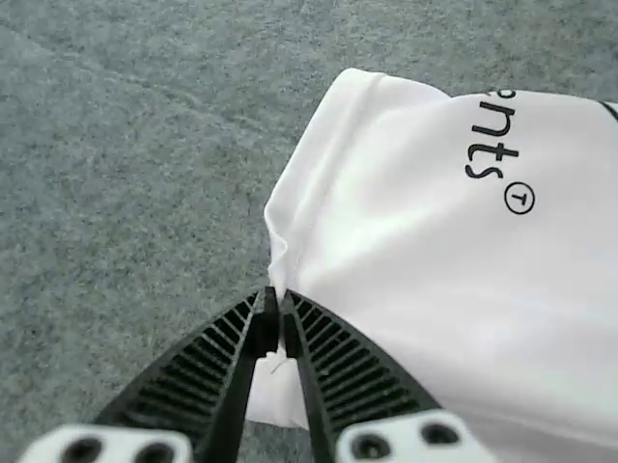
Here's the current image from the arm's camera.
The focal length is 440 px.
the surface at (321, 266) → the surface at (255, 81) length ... 11.7 cm
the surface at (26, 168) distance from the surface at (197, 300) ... 12.4 cm
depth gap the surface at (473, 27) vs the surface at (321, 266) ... 6.2 cm
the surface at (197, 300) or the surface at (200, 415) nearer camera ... The surface at (200, 415)
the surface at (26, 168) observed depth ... 22.5 cm
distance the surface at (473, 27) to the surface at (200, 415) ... 22.1 cm
